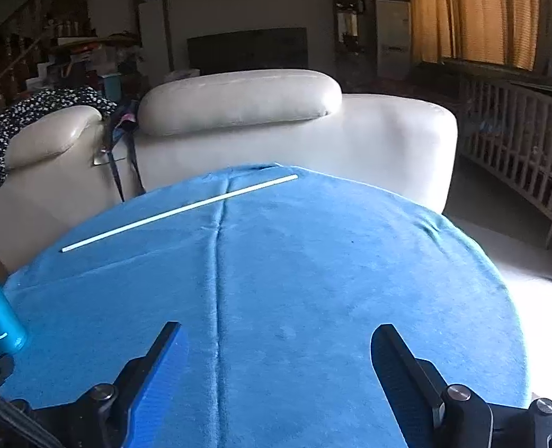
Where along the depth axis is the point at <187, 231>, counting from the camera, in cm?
Estimated at 60.1 centimetres.
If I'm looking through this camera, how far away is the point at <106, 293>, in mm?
Estimated at 451 millimetres.
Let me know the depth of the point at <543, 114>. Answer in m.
1.327 metres or so.
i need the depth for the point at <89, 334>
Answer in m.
It's 0.378 metres away.
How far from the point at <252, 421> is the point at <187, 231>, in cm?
39.8 centimetres
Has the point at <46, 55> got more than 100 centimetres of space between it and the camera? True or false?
True.
